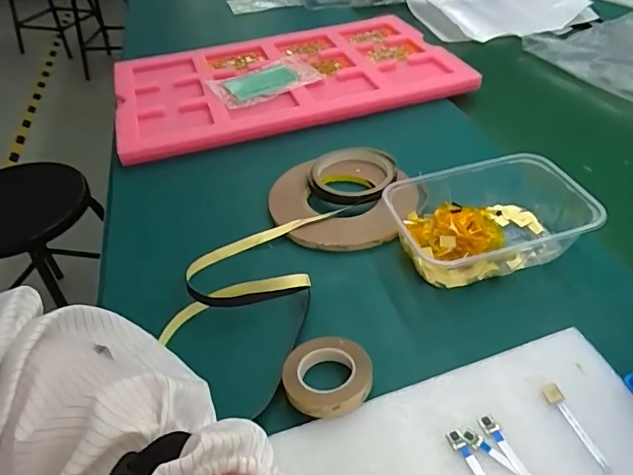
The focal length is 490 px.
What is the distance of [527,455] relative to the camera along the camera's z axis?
0.301 metres

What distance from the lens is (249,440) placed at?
24.1cm

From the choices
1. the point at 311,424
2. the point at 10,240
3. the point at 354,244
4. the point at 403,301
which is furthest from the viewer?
the point at 10,240

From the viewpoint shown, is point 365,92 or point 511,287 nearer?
point 511,287

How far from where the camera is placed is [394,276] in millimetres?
436

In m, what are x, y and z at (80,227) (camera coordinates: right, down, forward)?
(-0.626, -0.028, 1.300)

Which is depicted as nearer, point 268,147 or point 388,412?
point 388,412

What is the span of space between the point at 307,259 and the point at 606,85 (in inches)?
20.60

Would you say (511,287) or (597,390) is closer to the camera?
(597,390)

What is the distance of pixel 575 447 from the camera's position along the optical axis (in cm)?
30.4

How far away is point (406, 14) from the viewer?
1009 millimetres

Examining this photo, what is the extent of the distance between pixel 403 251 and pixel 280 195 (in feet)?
0.499

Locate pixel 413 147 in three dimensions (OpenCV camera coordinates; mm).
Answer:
(137, -126, 685)

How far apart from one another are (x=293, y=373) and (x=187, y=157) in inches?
13.88

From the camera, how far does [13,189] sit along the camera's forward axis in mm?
1106

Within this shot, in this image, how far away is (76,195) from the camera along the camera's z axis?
43.89 inches

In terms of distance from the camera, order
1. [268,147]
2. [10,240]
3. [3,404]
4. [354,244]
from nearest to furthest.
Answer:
[3,404] < [354,244] < [268,147] < [10,240]

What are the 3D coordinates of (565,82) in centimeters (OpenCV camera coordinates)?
(39.7, -24.6, 77.5)

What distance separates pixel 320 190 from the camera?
51.5 centimetres

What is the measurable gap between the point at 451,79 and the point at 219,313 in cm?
46.4

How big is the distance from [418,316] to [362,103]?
1.136 ft

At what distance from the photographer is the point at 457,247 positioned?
420 mm

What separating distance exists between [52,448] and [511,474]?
0.260m
